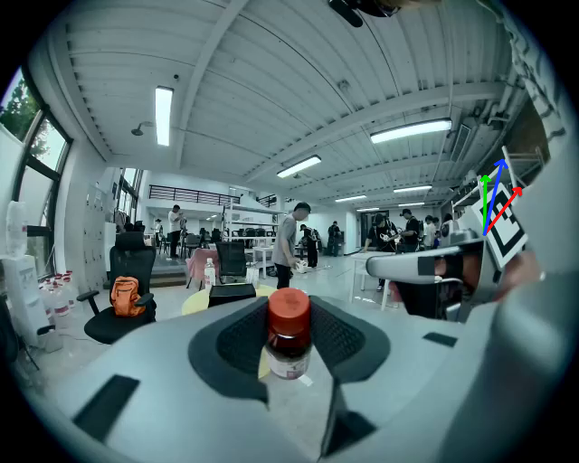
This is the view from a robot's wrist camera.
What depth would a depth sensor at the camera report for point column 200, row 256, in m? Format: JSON {"estimate_m": 2.02}
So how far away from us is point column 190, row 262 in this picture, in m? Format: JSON {"estimate_m": 2.09}
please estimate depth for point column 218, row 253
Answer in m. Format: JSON {"estimate_m": 2.10}
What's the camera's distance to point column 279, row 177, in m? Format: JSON {"estimate_m": 4.05}
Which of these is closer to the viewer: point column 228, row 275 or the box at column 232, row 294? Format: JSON {"estimate": "box at column 232, row 294"}
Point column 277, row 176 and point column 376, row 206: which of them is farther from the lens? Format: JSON {"estimate": "point column 376, row 206"}
